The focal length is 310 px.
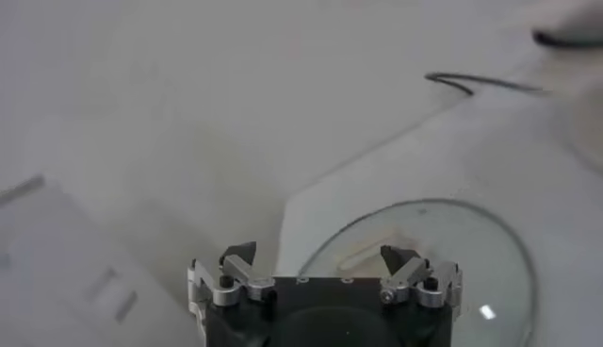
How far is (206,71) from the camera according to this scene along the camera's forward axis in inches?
23.65

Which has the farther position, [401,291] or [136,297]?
[136,297]

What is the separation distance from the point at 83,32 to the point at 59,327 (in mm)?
506

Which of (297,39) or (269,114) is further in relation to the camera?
(269,114)

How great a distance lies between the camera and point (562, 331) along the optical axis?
0.762 feet

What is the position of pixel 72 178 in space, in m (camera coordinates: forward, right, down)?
(0.681, -0.513, 0.008)

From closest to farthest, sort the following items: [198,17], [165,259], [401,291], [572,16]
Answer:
1. [401,291]
2. [572,16]
3. [198,17]
4. [165,259]

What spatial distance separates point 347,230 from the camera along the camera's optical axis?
1.547 ft

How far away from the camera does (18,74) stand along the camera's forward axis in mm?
599

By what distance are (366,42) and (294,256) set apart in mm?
417

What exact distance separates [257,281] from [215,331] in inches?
1.19

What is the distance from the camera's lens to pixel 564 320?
0.777ft

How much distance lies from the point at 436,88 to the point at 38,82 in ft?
2.614

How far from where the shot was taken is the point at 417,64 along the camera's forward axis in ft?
2.007

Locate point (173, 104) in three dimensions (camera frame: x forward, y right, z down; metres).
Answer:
(0.622, -0.261, -0.142)

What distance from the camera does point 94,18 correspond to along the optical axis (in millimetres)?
564

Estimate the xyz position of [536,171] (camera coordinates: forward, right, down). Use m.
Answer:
(0.375, 0.285, -0.005)

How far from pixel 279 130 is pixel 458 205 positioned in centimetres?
38.3

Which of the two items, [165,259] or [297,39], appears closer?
[297,39]

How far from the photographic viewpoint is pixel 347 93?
2.067ft

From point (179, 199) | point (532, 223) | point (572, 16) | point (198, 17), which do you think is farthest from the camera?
point (179, 199)

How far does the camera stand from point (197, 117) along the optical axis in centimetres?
63.5

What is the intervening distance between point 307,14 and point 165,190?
1.564ft
